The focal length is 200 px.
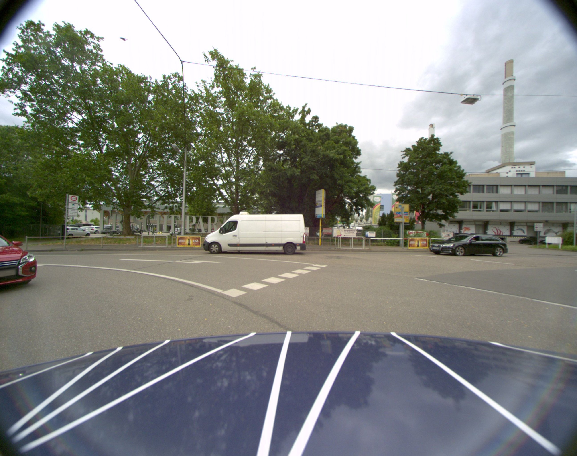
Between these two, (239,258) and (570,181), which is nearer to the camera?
(239,258)

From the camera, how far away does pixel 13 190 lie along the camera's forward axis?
21.9 m

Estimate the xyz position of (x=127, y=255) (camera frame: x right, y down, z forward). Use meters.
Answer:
(-9.72, 1.53, 12.16)

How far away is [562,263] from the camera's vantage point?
11.1 meters

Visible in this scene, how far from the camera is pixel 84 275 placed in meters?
6.82

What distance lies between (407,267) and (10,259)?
40.9 ft

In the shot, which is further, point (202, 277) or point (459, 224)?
point (459, 224)

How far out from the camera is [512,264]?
10.1 m

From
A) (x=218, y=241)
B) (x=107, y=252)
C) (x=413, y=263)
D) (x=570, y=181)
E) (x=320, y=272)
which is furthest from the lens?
(x=570, y=181)

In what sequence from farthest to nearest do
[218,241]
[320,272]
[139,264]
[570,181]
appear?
1. [570,181]
2. [218,241]
3. [139,264]
4. [320,272]

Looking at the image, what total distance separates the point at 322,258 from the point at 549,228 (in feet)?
193

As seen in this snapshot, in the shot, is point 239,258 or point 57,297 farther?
point 239,258

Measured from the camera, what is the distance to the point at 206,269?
7.89m

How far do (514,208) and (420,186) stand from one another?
35134 mm

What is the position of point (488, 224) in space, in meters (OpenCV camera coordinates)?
(40.26, -1.20, 41.00)

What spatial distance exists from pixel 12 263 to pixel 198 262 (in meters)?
5.30

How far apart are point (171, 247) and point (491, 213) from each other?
53.1 m

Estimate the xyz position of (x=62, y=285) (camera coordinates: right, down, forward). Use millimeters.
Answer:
(-6315, 1537, 5628)

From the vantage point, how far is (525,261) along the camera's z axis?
11.3 meters

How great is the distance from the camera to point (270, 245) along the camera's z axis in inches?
460

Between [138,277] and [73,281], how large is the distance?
66.6 inches

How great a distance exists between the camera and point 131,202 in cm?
2183

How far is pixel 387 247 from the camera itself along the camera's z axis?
754 inches
